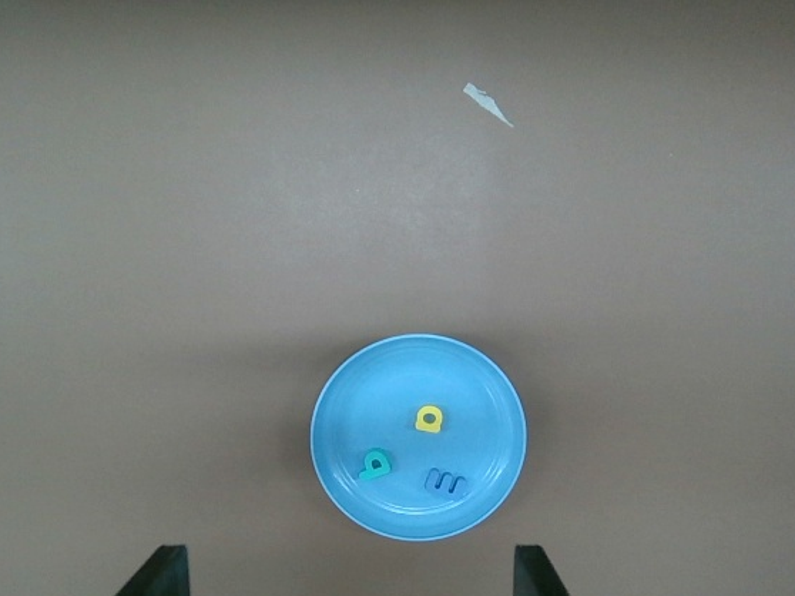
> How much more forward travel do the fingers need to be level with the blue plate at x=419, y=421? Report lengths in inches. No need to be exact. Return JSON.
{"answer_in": 14}
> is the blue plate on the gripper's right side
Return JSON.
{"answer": true}
